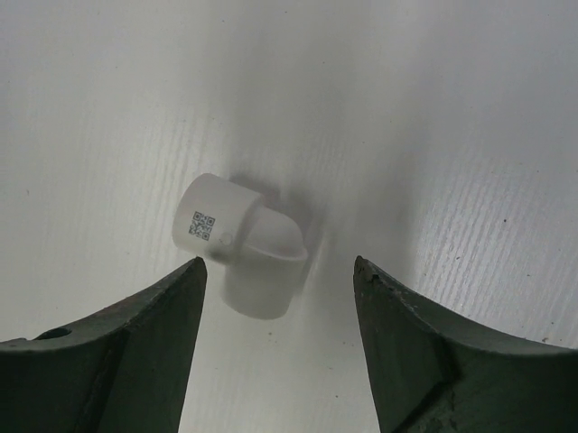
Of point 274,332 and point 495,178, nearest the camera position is point 495,178.
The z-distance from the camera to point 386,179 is 16 centimeters.
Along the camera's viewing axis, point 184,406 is 21 centimeters out.
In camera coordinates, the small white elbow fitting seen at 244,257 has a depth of 14 centimeters.
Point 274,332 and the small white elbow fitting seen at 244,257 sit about 6 centimeters from each other.
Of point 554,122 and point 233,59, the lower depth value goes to point 554,122.
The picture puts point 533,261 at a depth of 15 centimeters.
